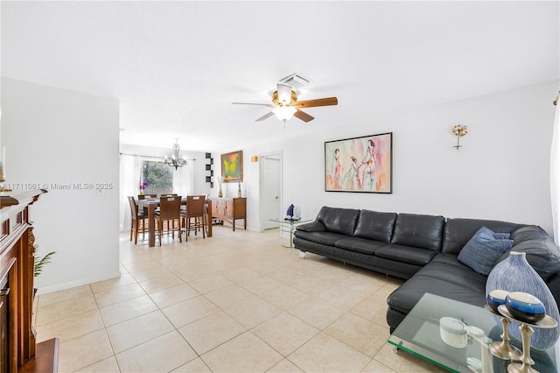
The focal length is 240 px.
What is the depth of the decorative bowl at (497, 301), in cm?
105.6
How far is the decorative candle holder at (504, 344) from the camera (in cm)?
113.0
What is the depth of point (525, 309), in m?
0.91
